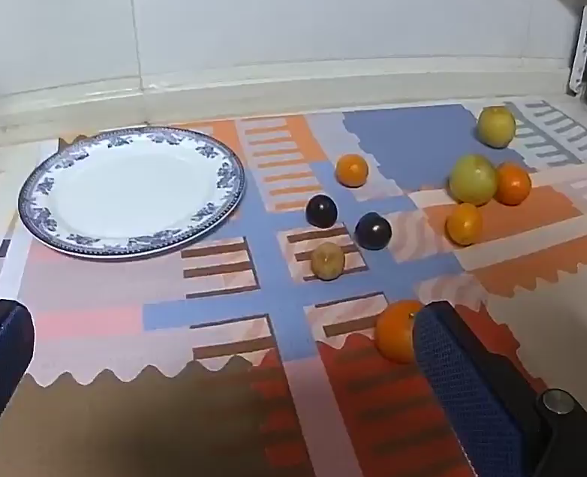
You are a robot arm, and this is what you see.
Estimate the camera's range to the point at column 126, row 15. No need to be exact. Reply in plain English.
The point at column 126, row 15 lies at roughly 45 cm from the camera.

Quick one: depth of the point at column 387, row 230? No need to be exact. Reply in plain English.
The distance between the lens and the point at column 387, row 230 is 37 cm.

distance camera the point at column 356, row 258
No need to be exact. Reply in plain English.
Relative to the camera, the point at column 356, row 258 sits at a depth of 37 cm.

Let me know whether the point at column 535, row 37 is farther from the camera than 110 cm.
No.

